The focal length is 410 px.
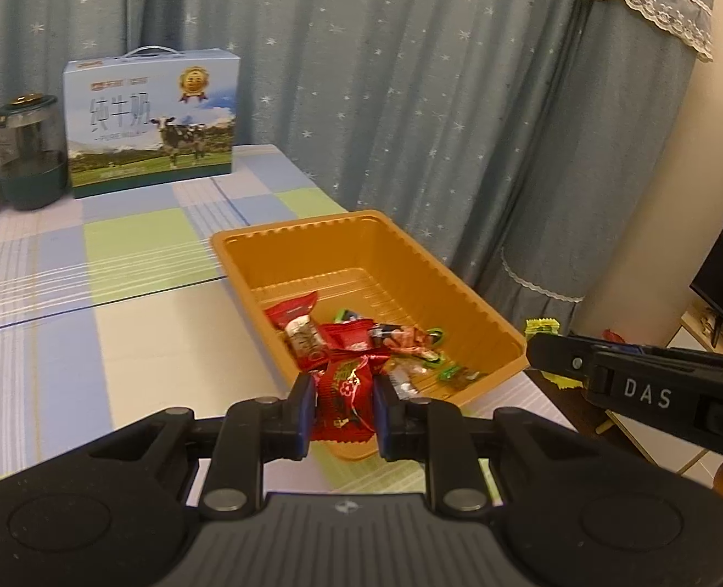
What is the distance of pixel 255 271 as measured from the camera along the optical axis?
430 millimetres

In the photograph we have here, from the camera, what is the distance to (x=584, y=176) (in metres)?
1.063

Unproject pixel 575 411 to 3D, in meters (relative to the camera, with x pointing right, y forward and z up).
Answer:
(0.844, 1.407, -0.467)

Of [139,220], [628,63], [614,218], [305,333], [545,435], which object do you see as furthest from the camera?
[614,218]

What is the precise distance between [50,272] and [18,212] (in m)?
0.196

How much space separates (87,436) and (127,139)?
45.0cm

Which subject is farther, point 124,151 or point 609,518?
point 124,151

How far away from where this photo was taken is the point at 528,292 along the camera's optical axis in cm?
132.5

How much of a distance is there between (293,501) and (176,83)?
0.621m

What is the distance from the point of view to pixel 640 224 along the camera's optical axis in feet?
4.099

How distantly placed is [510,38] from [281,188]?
831mm

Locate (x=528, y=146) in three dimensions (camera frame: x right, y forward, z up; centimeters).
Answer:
(58.8, 128.3, 51.0)

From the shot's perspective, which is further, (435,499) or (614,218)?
(614,218)

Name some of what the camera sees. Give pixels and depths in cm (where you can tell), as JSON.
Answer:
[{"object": "orange plastic tray", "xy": [466, 298], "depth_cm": 39.9}, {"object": "yellow packet", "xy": [542, 326]}, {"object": "red snack packet", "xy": [344, 402], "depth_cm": 13.5}, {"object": "dark green jar", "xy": [30, 153], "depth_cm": 41.4}, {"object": "blue milk carton box", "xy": [151, 123], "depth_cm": 52.0}]

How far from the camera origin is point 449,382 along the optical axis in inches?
15.18

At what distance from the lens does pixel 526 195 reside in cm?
132.2

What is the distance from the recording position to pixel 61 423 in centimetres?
25.8

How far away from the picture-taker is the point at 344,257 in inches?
19.44
